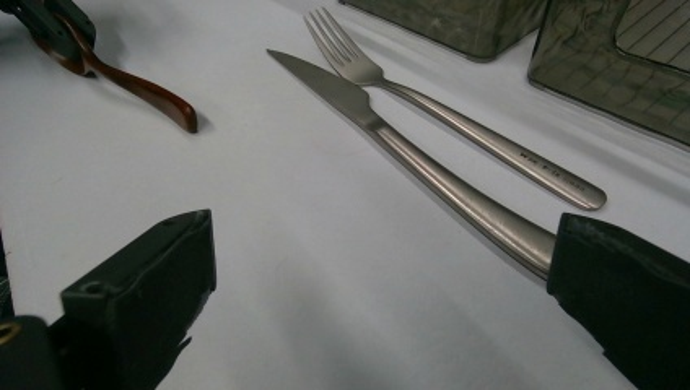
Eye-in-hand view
From where the picture was taken, the knife near (407, 153) is about 0.171 metres away.
The distance of the knife near (407, 153) from the fork near (454, 117) is about 0.034 metres.
Point (300, 93) lies at roughly 0.214 metres from the camera.
The distance between the lens and the fork near (454, 117) is 0.181 metres.
